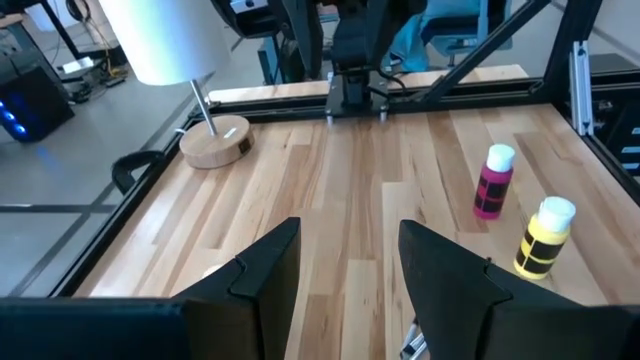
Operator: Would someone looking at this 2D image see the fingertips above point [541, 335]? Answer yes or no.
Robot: Yes
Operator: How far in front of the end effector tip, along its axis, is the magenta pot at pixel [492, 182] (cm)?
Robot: 26.1cm
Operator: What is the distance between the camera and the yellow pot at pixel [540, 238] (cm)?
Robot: 31.1cm
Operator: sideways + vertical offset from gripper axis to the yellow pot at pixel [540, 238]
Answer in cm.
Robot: Right by 20.1cm; down by 10.1cm
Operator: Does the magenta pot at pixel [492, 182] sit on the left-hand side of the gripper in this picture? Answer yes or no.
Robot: No
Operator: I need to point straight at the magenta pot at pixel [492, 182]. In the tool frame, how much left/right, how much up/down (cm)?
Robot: Right by 19.0cm; down by 7.4cm
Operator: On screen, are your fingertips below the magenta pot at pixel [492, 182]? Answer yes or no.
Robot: Yes
